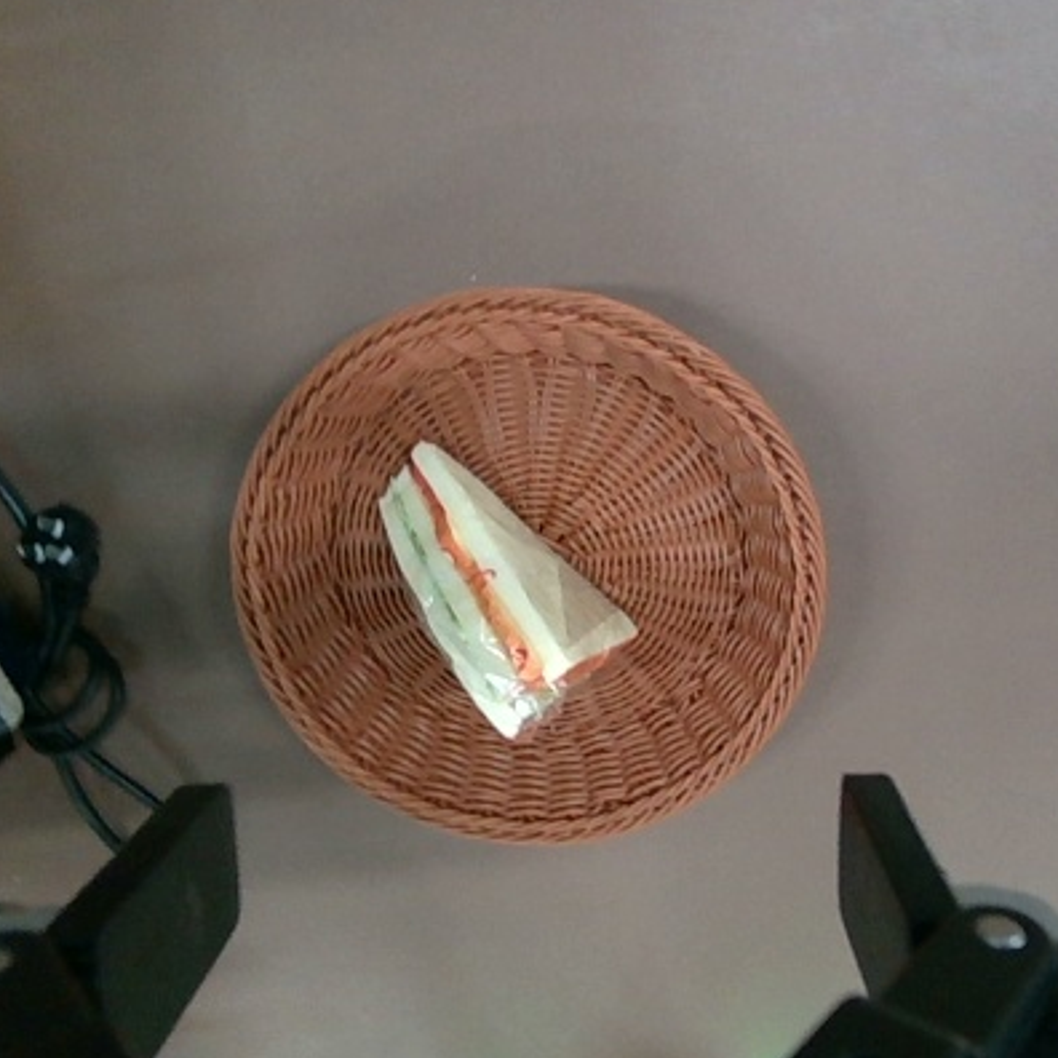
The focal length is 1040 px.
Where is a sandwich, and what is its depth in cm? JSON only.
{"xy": [500, 589], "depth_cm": 47.0}
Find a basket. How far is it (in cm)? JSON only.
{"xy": [693, 674], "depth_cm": 56.8}
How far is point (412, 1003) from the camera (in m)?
0.64
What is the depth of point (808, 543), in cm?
50.6
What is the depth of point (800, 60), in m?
0.50
